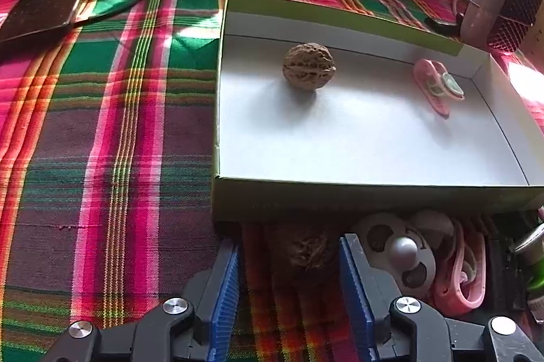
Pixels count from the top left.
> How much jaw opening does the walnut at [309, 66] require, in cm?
Around 3.1cm.
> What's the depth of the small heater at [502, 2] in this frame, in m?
Around 0.267m.
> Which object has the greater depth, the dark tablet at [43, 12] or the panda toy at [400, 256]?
The dark tablet.
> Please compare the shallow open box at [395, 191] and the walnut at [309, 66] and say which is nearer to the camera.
The shallow open box.
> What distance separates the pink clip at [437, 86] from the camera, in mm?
Around 226mm.
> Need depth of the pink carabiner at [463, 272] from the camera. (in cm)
Around 13.3cm.
